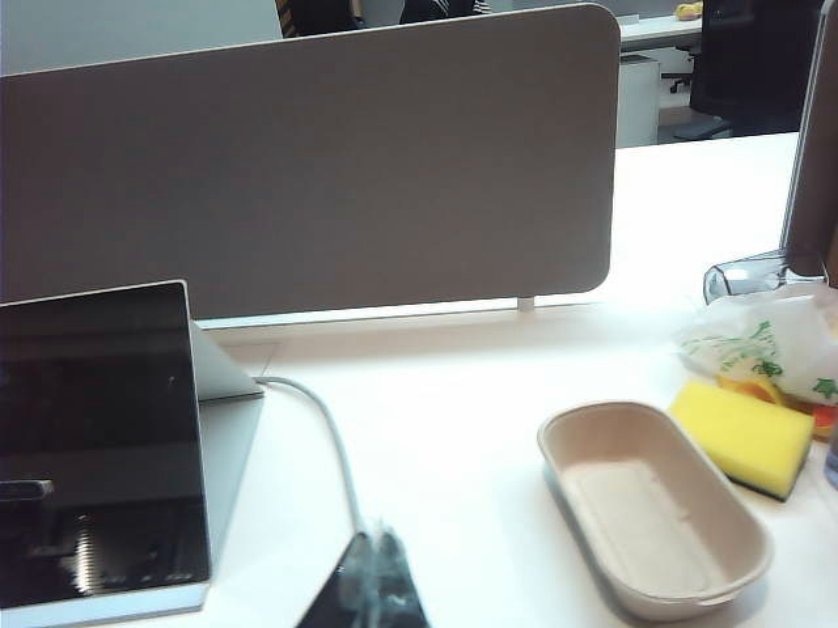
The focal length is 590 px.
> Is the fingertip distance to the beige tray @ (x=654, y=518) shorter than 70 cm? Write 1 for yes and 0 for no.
1
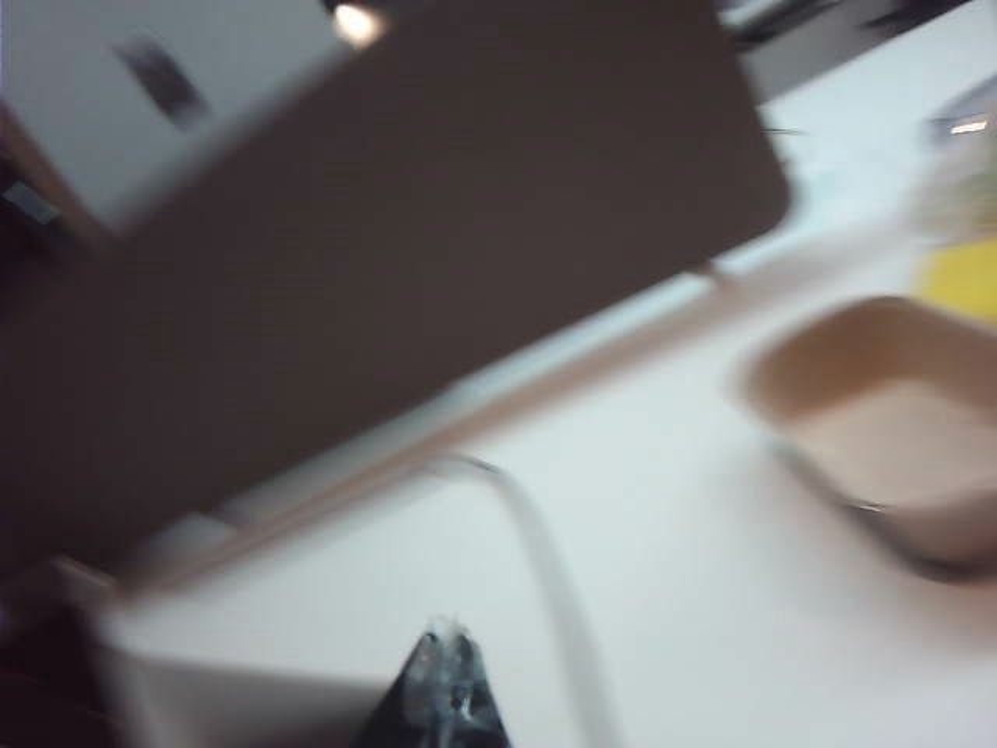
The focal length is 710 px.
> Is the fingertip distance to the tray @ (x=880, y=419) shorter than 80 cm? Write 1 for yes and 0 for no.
1
